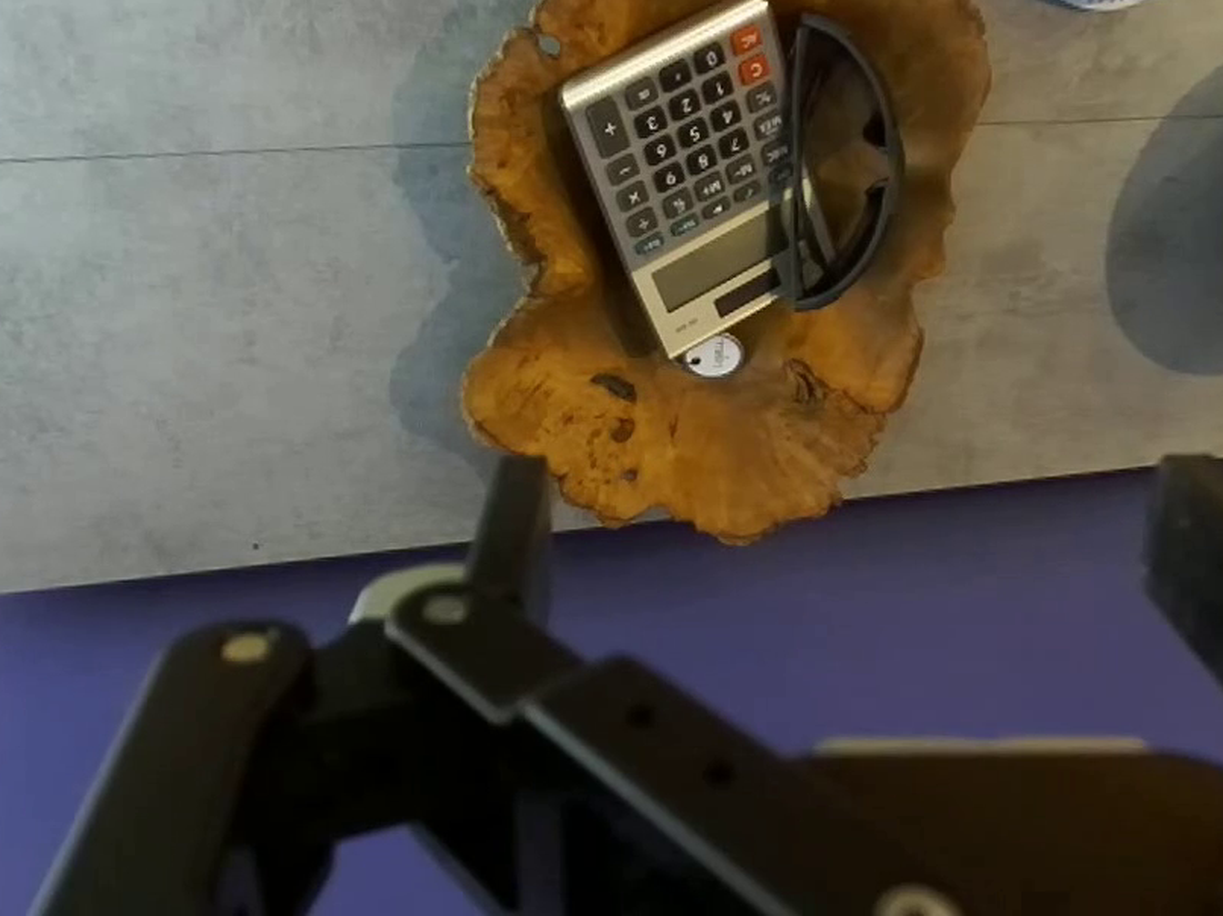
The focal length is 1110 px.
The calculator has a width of 9.3 cm.
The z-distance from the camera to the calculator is 48.7 cm.
